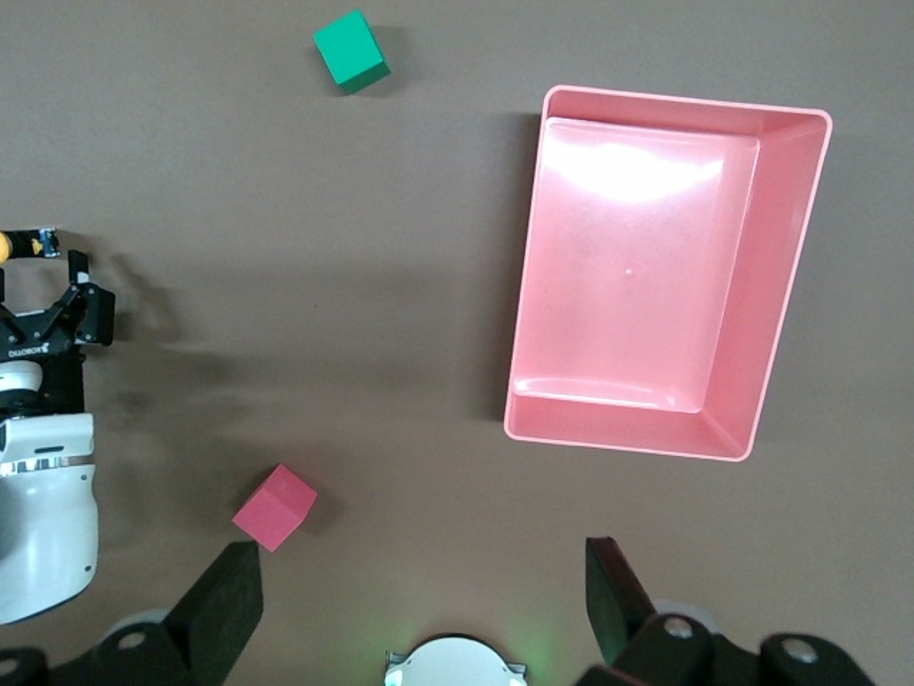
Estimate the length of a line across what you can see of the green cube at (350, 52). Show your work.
Real size: about 5.0 cm
Edges: (327, 64), (376, 40)
Size in pixels = sqrt((376 - 327)^2 + (64 - 40)^2) = 55 px
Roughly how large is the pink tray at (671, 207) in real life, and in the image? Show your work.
Real size: about 32.5 cm
Edges: (646, 450), (689, 99)
Size in pixels = sqrt((689 - 646)^2 + (450 - 99)^2) = 354 px
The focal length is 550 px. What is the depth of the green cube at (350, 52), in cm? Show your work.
Depth = focal length * real size / size in pixels = 550 * 5.0 / 55 = 50.0 cm
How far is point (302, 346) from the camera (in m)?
0.634
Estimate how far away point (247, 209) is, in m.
0.597
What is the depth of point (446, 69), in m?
0.552
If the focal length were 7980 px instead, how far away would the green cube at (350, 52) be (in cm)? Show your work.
Depth = focal length * real size / size in pixels = 7980 * 5.0 / 55 = 725.5 cm
